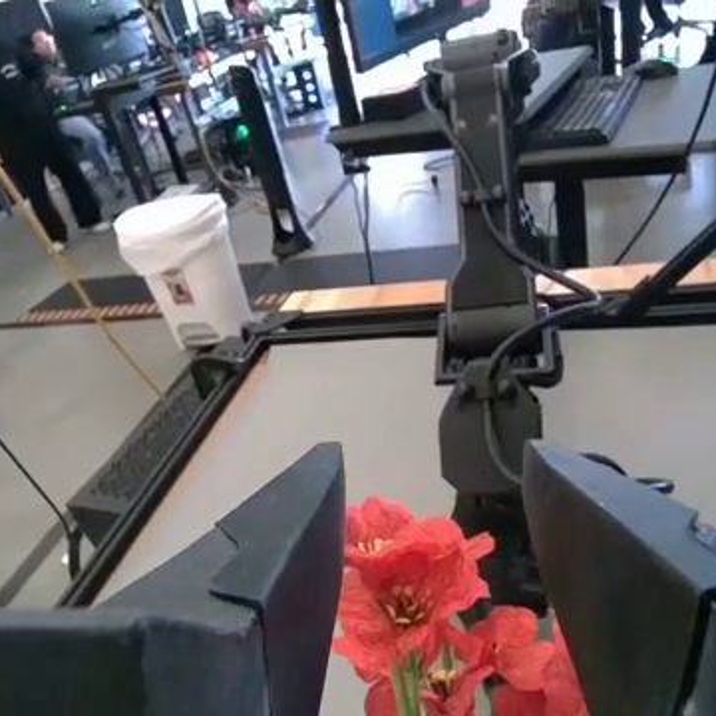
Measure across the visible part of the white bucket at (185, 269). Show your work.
Real size: about 41.0 cm
Edges: (143, 281), (235, 255)
Size in pixels = sqrt((235 - 143)^2 + (281 - 255)^2) = 96 px
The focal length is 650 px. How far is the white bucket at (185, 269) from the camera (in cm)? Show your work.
Distance from the camera = focal length * real size / size in pixels = 650 * 41.0 / 96 = 277.6 cm
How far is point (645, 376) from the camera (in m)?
0.707
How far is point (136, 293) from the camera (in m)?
3.711
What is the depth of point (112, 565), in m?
0.638
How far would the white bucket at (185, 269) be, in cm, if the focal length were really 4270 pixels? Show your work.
Distance from the camera = focal length * real size / size in pixels = 4270 * 41.0 / 96 = 1823.6 cm
